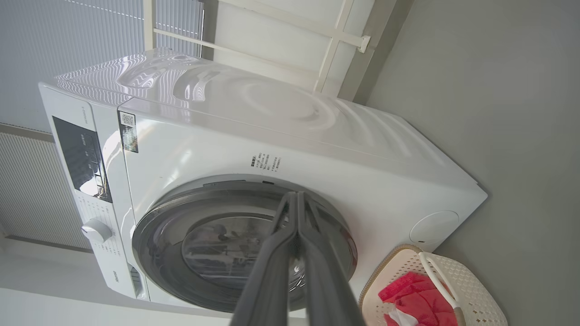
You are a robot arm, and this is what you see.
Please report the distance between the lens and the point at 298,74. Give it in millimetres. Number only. 1232
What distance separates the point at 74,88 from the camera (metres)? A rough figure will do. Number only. 0.35
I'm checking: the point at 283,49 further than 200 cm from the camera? No.
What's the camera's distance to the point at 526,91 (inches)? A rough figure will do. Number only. 18
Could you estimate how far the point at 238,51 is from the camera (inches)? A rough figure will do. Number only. 46
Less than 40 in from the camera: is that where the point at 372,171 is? Yes.
